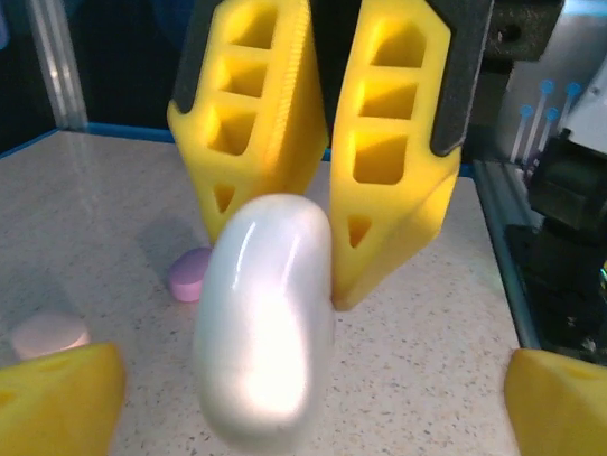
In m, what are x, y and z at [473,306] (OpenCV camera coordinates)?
(0.159, 0.073, 0.408)

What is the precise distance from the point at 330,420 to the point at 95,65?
738 mm

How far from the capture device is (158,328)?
0.375m

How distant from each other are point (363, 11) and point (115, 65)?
2.604 feet

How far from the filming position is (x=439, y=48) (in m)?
0.082

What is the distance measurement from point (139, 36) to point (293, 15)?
0.745 m

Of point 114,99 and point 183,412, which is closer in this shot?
point 183,412

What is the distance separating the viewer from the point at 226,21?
3.65 inches

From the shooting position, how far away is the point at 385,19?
8.6 centimetres

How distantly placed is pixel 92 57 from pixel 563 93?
2.549 ft

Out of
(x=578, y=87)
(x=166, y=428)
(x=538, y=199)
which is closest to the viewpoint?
(x=166, y=428)

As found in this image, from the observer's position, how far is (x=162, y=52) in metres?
0.729

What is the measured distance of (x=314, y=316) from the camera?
7.7cm

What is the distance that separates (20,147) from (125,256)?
40.5cm

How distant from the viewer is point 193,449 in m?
0.286

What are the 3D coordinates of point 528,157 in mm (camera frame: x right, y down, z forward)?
(358, -113, 685)

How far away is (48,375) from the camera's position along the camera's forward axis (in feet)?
0.254

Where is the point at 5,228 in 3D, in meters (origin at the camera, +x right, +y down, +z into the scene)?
(-0.342, 0.000, 0.498)

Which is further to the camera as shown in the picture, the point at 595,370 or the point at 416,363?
the point at 416,363

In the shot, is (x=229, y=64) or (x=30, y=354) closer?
(x=229, y=64)

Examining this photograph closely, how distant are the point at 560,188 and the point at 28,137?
80.0 centimetres

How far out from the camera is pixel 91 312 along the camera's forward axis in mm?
389

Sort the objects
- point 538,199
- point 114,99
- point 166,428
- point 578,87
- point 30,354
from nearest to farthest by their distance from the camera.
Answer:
point 166,428, point 30,354, point 538,199, point 578,87, point 114,99
